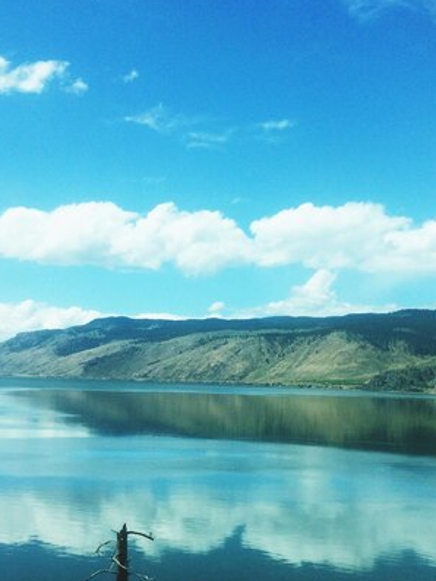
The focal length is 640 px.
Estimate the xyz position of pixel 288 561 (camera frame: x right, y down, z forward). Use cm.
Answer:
(378, 1445, 3287)

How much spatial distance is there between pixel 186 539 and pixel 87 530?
6.50m

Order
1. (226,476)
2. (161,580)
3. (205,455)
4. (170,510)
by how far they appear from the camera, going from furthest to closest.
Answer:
(205,455), (226,476), (170,510), (161,580)

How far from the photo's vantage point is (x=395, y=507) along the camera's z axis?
4781 centimetres

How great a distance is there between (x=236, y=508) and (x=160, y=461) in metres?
24.1

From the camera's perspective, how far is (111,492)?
165 ft

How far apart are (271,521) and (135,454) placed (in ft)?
115

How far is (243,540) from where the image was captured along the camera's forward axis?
3674cm

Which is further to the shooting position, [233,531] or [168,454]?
[168,454]

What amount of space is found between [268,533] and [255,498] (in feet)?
35.6

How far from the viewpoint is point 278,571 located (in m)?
31.0

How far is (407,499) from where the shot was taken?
50.4 meters

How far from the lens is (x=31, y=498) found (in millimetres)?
47827

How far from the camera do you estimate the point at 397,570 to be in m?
31.9

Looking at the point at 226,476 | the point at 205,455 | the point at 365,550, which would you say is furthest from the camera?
the point at 205,455

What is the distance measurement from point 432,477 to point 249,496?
2165 centimetres

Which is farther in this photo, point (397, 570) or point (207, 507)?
point (207, 507)

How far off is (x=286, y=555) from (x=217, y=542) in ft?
14.6

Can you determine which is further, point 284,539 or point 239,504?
point 239,504

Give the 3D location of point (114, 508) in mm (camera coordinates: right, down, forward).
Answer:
(-7354, 15619, 44486)

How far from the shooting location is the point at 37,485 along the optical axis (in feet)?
174

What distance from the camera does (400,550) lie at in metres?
35.7

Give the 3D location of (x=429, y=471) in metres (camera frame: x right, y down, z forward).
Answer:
(21.89, 18.90, 64.77)
